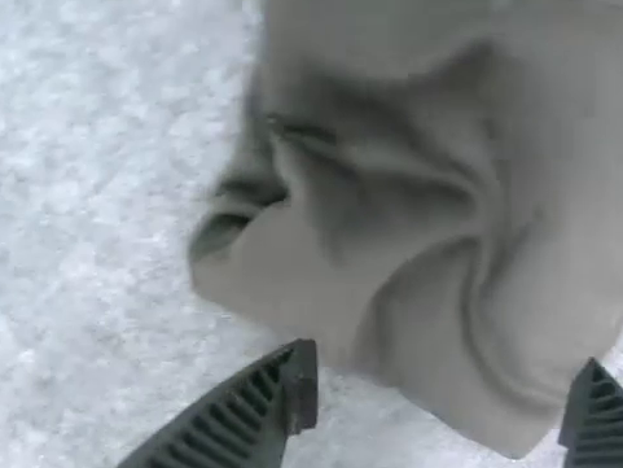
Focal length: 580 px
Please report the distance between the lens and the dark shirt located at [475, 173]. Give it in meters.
It's roughly 0.190 metres from the lens.
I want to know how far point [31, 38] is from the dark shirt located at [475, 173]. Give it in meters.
roughly 0.155 metres
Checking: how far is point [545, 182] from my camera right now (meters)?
It's 0.187 metres away.
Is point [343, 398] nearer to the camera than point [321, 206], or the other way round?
It looks like point [321, 206] is nearer.
